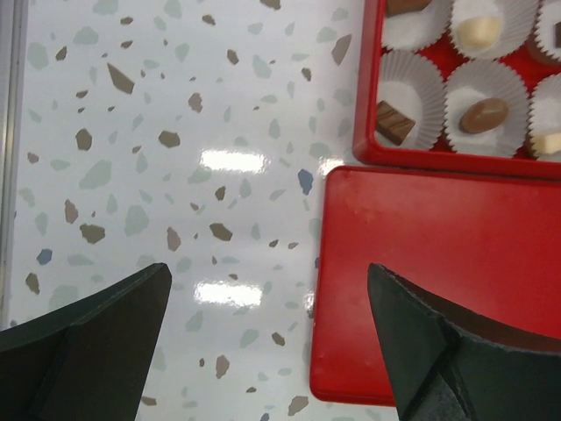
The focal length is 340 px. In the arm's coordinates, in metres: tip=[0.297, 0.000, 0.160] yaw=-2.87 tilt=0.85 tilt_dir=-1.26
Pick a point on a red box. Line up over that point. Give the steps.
Red box: at (369, 153)
Where the gripper would land: (281, 243)
Error right in the picture ≈ 0.065 m
Error up in the picture ≈ 0.071 m
Picture right, in the arm's axes = (cos(yaw), sin(yaw)) = (cos(-2.87), sin(-2.87)) = (-0.963, -0.268)
Picture up, in the arm's axes = (-sin(yaw), cos(yaw)) = (0.268, -0.963)
Move = error right × picture right + error up × picture up = 0.065 × (-0.963, -0.268) + 0.071 × (0.268, -0.963) = (-0.044, -0.086) m
New position = tip + move = (0.297, 0.000) + (-0.044, -0.086) = (0.253, -0.086) m
Distance to move = √((-0.044)² + (-0.086)²) = 0.097 m
Lined up before moving (within 0.02 m)? 0.097 ≥ 0.02, so no
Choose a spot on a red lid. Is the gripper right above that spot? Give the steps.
Red lid: at (476, 239)
Where the gripper would land: (281, 243)
Error right in the picture ≈ 0.166 m
Error up in the picture ≈ 0.005 m
Picture right, in the arm's axes = (cos(yaw), sin(yaw)) = (cos(-2.87), sin(-2.87)) = (-0.963, -0.268)
Picture up, in the arm's axes = (-sin(yaw), cos(yaw)) = (0.268, -0.963)
Move = error right × picture right + error up × picture up = 0.166 × (-0.963, -0.268) + 0.005 × (0.268, -0.963) = (-0.159, -0.049) m
New position = tip + move = (0.297, 0.000) + (-0.159, -0.049) = (0.138, -0.049) m
Distance to move = √((-0.159)² + (-0.049)²) = 0.166 m
Lined up (within 0.02 m)? 0.166 ≥ 0.02, so no
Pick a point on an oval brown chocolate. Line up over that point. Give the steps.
Oval brown chocolate: at (487, 113)
Where the gripper would land: (281, 243)
Error right in the picture ≈ 0.161 m
Error up in the picture ≈ 0.105 m
Picture right, in the arm's axes = (cos(yaw), sin(yaw)) = (cos(-2.87), sin(-2.87)) = (-0.963, -0.268)
Picture up, in the arm's axes = (-sin(yaw), cos(yaw)) = (0.268, -0.963)
Move = error right × picture right + error up × picture up = 0.161 × (-0.963, -0.268) + 0.105 × (0.268, -0.963) = (-0.127, -0.144) m
New position = tip + move = (0.297, 0.000) + (-0.127, -0.144) = (0.170, -0.144) m
Distance to move = √((-0.127)² + (-0.144)²) = 0.192 m
Lined up before moving (within 0.02 m)? 0.192 ≥ 0.02, so no
